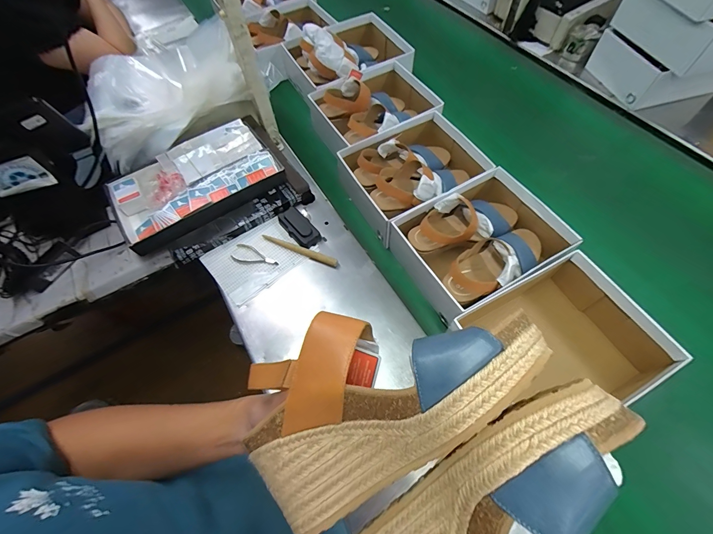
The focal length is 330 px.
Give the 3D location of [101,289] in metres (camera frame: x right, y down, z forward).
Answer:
(-0.558, 0.048, 0.719)

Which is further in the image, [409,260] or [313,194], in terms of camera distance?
[313,194]

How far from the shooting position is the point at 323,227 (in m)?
0.73

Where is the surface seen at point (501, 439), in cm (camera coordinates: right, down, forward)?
(8.4, 9.9, 19.3)

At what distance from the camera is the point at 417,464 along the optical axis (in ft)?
0.71

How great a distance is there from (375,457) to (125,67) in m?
1.09

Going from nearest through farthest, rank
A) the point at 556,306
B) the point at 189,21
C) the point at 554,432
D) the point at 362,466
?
the point at 554,432, the point at 362,466, the point at 556,306, the point at 189,21

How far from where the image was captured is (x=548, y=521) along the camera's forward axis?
17.4 centimetres

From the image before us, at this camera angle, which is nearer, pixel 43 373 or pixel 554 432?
pixel 554 432

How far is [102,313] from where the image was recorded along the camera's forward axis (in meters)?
1.32

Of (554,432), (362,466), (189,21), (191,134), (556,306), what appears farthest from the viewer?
(189,21)

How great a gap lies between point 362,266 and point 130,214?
0.53 metres

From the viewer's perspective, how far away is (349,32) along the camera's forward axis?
3.288ft

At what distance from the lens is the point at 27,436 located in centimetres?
27.7

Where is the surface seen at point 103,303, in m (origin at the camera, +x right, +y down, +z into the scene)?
(-0.569, 0.081, 0.741)

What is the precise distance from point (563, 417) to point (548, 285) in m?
0.55

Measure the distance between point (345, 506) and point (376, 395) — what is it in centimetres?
8.1

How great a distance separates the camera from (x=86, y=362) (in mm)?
1325

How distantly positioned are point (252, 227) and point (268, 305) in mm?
189

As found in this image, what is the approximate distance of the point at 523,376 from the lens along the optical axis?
0.20 metres

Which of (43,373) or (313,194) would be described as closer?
(313,194)

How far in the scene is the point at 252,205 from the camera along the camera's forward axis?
2.432 feet

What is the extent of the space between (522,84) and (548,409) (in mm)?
1112
